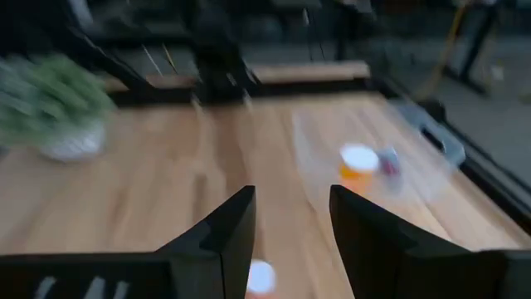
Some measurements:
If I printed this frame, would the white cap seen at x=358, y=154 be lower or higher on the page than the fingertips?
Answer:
Higher
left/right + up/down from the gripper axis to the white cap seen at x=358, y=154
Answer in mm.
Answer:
Right: 94 mm, down: 65 mm
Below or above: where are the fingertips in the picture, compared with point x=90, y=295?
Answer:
Above
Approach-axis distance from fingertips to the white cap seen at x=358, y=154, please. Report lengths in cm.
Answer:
20.8 cm
